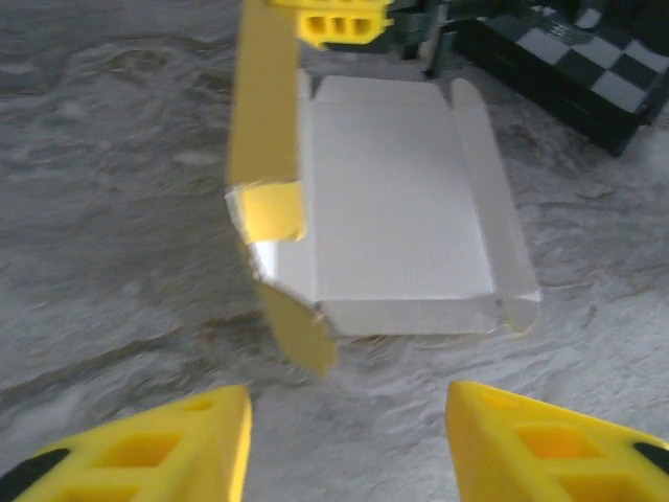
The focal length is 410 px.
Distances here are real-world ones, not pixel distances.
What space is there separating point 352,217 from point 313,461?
170 millimetres

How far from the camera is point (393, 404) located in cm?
25.6

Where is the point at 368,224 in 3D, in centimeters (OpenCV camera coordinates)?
(2.2, -2.1, 31.5)

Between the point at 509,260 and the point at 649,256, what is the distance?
0.414 ft

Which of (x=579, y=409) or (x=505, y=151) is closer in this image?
(x=579, y=409)

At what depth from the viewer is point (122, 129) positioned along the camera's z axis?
12.84 inches

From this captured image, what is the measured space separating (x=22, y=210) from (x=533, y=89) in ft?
1.460

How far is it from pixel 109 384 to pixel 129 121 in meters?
0.208

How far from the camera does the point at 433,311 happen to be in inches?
11.35

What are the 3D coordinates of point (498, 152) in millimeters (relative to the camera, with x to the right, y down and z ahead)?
(143, -90, 368)

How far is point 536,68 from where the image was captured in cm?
38.1

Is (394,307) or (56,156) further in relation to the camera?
(56,156)

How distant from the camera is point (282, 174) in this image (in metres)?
0.162

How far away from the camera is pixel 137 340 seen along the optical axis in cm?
25.4

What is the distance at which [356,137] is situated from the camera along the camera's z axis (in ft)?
1.161

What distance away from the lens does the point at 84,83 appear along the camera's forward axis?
0.343 meters

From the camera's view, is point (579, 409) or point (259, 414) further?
point (579, 409)
